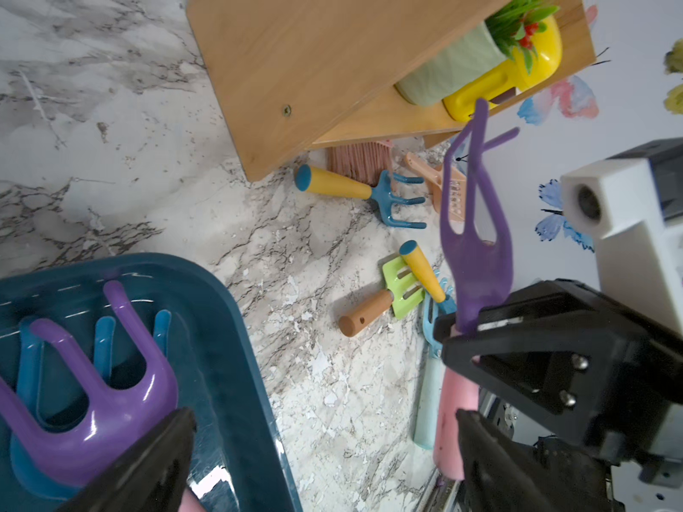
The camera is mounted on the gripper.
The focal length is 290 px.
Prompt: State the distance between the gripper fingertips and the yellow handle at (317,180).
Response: approximately 234 mm

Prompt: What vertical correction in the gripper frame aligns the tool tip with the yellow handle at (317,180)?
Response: up by 24 mm

